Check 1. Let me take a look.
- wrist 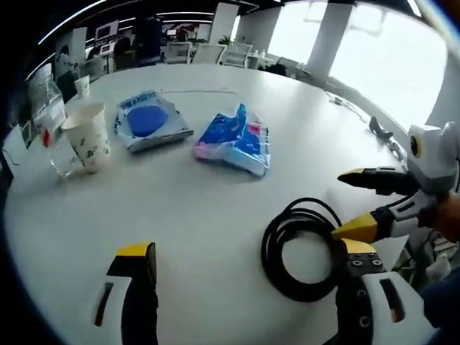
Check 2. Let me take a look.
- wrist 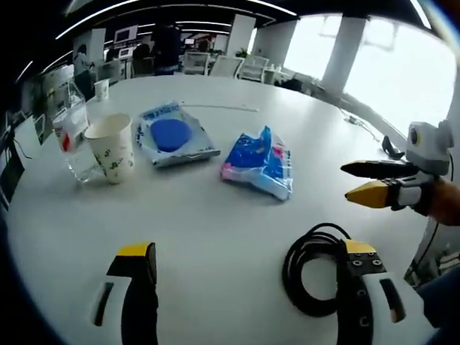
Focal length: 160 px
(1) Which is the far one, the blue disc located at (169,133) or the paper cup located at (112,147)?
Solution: The blue disc
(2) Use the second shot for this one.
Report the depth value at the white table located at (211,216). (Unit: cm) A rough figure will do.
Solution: 18cm
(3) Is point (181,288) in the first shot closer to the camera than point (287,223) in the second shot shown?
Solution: Yes
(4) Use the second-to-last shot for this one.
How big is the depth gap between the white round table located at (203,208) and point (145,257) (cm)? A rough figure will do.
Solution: 9cm
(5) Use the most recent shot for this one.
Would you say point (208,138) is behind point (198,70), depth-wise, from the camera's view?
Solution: No
